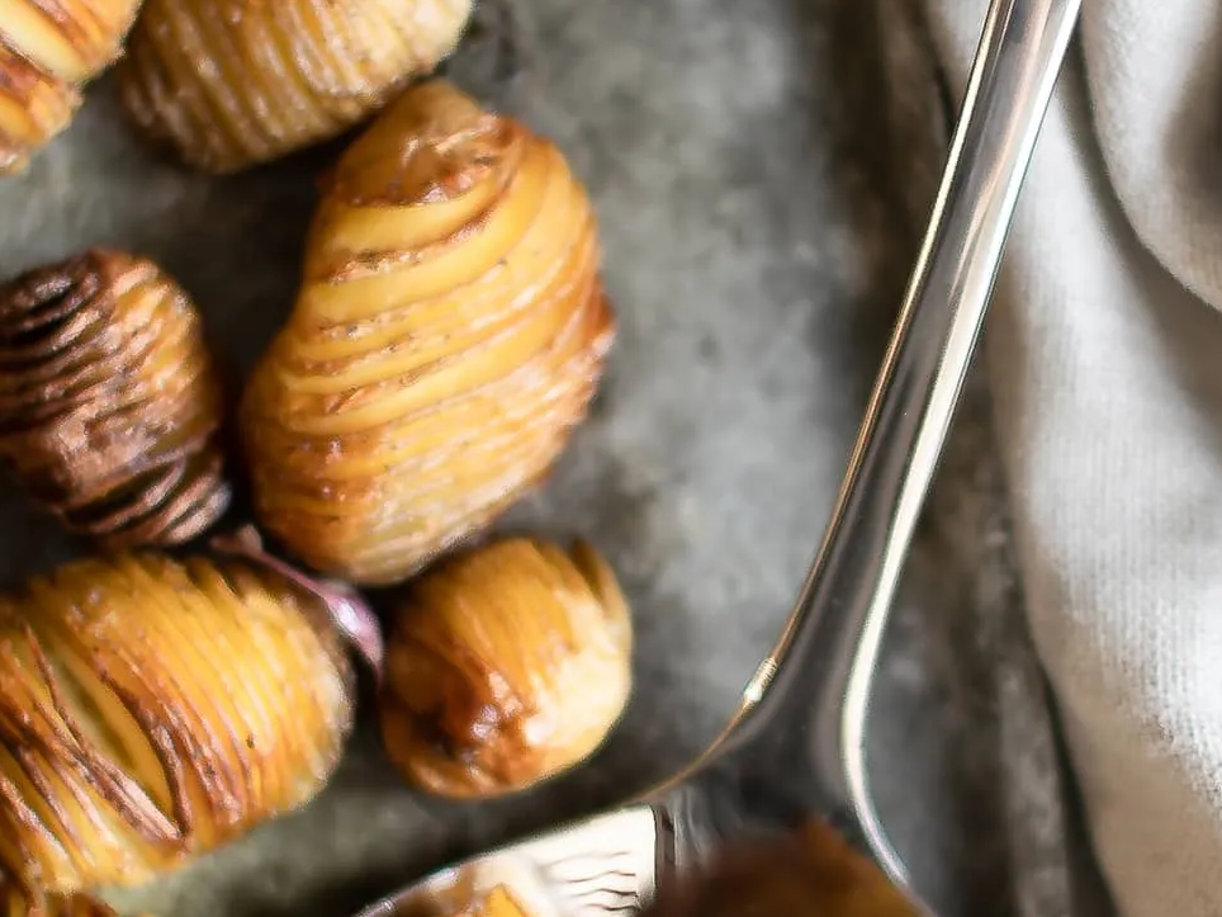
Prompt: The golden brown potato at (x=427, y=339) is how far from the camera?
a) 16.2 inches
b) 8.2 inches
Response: a) 16.2 inches

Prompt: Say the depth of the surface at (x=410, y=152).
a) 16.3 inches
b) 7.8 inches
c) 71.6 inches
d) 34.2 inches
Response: a) 16.3 inches

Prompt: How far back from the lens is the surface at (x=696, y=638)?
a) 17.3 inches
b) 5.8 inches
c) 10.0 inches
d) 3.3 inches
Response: a) 17.3 inches

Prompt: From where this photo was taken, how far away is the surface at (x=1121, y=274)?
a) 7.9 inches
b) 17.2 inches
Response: b) 17.2 inches

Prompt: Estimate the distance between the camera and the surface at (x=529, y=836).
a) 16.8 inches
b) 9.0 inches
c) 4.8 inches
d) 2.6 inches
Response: a) 16.8 inches

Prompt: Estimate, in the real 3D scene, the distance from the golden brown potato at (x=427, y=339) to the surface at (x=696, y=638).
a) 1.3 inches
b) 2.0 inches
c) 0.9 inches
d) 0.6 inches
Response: b) 2.0 inches

